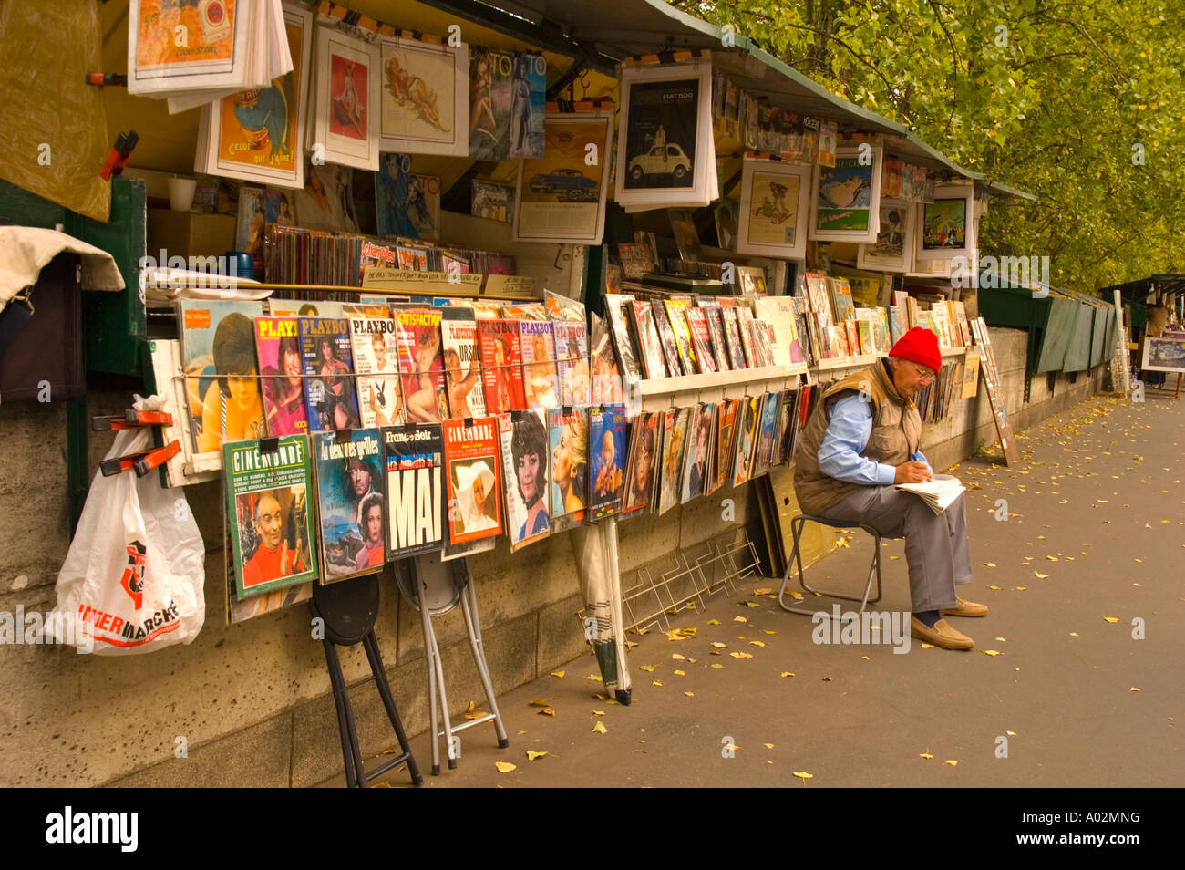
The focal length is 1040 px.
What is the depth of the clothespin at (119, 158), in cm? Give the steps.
Edge pixels: (132, 130), (107, 180)
True span ≈ 15.5 cm
Span in the image = sqrt((132 - 107)^2 + (180 - 130)^2) = 56 px
Distance = focal length * true span / span in the image = 1040 * 15.5 / 56 = 287.9 cm
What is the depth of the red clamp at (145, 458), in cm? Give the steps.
Edge pixels: (100, 472), (181, 450)
True span ≈ 22.6 cm
Span in the image = sqrt((181 - 100)^2 + (472 - 450)^2) = 84 px
Distance = focal length * true span / span in the image = 1040 * 22.6 / 84 = 279.8 cm
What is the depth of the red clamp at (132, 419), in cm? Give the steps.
Edge pixels: (91, 422), (172, 415)
True span ≈ 22.1 cm
Span in the image = sqrt((172 - 91)^2 + (422 - 415)^2) = 81 px
Distance = focal length * true span / span in the image = 1040 * 22.1 / 81 = 283.8 cm
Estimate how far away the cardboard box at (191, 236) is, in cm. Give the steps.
Edge pixels: (147, 231), (235, 239)
True span ≈ 35.5 cm
Span in the image = sqrt((235 - 147)^2 + (239 - 231)^2) = 88 px
Distance = focal length * true span / span in the image = 1040 * 35.5 / 88 = 419.5 cm
